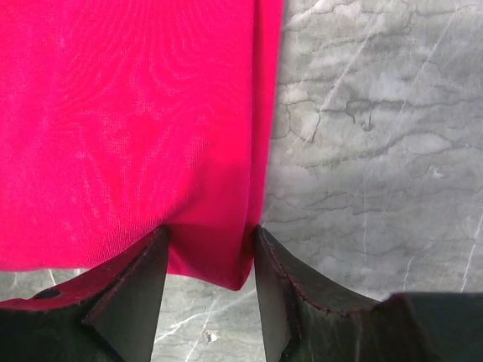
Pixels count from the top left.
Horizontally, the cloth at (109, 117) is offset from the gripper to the left.
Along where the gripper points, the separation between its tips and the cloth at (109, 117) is 1.2 inches.
